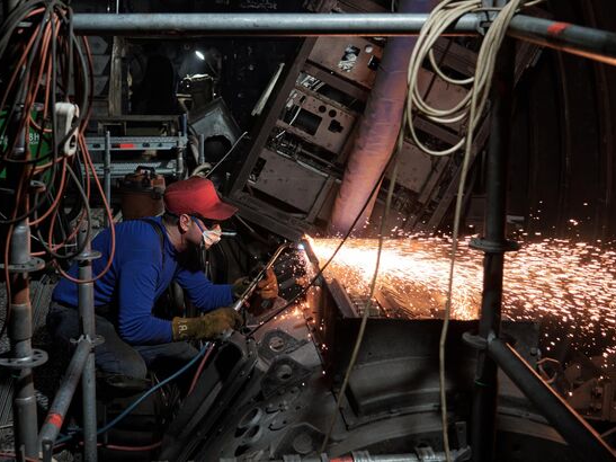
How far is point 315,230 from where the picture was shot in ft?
24.8

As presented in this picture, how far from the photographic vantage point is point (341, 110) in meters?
7.18

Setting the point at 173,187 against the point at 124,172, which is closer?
the point at 173,187

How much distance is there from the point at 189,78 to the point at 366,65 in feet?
22.7

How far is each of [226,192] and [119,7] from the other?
662 centimetres

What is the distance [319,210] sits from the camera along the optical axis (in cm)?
754

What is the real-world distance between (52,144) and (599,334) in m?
5.65

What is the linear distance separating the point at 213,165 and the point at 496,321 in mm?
8535

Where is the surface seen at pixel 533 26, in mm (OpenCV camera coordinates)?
(658, -597, 2011)

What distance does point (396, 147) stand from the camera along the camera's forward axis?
2.36 m

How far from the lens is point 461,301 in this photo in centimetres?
464

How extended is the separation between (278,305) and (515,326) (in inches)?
79.2

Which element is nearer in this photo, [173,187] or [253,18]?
[253,18]

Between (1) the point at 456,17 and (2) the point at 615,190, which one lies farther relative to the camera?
(2) the point at 615,190

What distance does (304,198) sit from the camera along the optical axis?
753 cm

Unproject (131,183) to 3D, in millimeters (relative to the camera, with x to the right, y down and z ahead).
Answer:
(-1696, -459, 6607)

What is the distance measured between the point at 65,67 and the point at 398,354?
1864 mm

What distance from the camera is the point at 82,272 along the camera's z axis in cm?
324

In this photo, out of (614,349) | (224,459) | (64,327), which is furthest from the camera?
(614,349)

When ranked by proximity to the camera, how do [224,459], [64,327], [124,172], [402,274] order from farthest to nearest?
[124,172] → [402,274] → [64,327] → [224,459]

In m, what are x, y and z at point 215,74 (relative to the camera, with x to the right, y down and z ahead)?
(-1.83, -3.10, 13.67)

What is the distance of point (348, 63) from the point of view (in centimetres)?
713

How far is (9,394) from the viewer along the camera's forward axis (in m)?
5.11
